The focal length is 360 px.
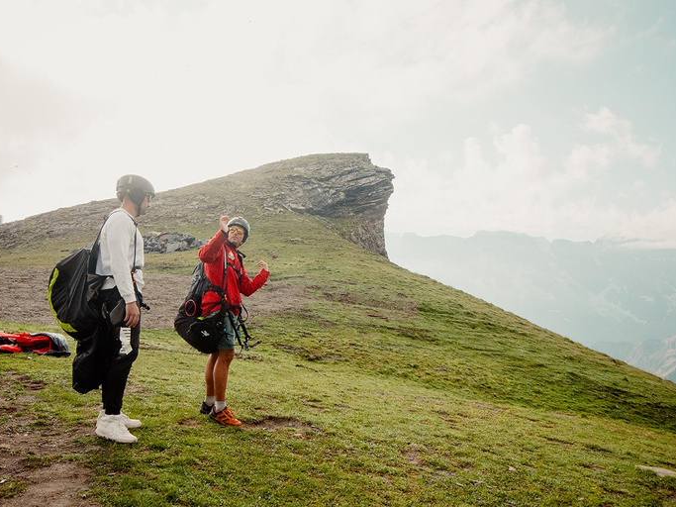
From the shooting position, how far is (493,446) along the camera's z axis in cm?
1091

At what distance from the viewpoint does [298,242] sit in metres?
61.7

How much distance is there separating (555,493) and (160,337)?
19.8 meters

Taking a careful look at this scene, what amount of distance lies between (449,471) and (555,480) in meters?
2.97

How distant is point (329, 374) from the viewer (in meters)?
18.5

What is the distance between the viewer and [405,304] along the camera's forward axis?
1489 inches

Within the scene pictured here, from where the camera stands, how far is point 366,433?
9.69 metres

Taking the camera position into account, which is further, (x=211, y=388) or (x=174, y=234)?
(x=174, y=234)

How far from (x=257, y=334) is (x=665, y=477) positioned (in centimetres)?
2059

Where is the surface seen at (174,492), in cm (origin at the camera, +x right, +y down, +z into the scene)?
(-236, 345, 509)

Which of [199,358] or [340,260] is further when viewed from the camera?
[340,260]

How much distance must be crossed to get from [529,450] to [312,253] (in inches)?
1826

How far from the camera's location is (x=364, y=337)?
26.8m

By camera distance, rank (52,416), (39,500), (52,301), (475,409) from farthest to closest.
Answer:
(475,409) → (52,416) → (52,301) → (39,500)

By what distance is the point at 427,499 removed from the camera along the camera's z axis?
671cm

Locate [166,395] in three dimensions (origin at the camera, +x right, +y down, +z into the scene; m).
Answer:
(-4.60, 3.83, 9.49)

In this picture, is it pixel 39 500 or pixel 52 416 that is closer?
pixel 39 500

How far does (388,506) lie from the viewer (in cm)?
613

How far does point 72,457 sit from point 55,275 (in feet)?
9.42

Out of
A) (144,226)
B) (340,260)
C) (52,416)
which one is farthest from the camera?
(144,226)

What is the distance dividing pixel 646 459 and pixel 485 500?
975cm

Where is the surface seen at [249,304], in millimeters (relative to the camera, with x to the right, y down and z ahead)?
(-7927, 4625, 31821)

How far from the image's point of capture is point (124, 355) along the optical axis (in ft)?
19.5
